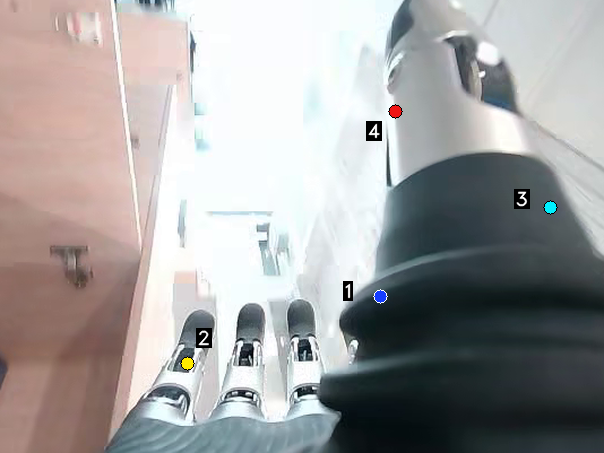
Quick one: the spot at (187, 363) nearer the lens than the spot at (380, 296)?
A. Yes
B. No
B

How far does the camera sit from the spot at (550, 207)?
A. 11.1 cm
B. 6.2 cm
B

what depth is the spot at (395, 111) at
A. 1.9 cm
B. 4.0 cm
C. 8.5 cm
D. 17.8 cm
C

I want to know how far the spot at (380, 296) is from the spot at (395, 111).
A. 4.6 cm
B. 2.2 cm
A

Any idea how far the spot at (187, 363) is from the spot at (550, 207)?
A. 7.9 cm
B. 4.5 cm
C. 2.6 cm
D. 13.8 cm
D

